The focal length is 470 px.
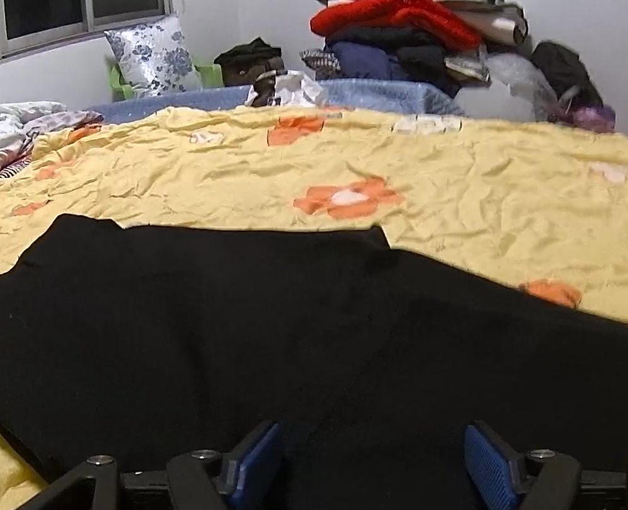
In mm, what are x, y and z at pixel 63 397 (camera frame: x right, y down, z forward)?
(-122, 63, 198)

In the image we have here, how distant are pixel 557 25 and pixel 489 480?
251.6 cm

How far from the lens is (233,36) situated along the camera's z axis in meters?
2.891

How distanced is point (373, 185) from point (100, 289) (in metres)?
0.263

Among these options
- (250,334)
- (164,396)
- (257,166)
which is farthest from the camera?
(257,166)

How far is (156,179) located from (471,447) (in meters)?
0.519

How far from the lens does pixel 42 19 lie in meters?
1.949

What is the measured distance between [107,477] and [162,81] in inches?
98.67

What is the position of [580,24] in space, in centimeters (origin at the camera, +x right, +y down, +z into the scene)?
(125.9, -120.6, 190.4)

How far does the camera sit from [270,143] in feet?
2.111

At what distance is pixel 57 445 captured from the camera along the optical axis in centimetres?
16.8

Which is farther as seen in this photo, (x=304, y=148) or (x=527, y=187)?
(x=304, y=148)

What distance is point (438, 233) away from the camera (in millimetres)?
337

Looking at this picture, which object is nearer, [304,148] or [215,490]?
[215,490]

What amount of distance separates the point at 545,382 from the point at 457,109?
98.0cm

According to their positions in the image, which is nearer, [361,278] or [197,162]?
[361,278]

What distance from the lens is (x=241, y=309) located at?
9.91 inches

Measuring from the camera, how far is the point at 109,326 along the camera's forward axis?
0.249m

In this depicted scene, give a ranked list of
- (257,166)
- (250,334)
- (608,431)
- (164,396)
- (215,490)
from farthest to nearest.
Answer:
1. (257,166)
2. (250,334)
3. (164,396)
4. (608,431)
5. (215,490)

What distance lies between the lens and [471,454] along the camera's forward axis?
0.122m

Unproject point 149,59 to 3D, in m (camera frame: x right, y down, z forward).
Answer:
(-0.868, -1.025, 2.224)

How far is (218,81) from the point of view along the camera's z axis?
242.5 cm

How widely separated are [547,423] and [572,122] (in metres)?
2.105
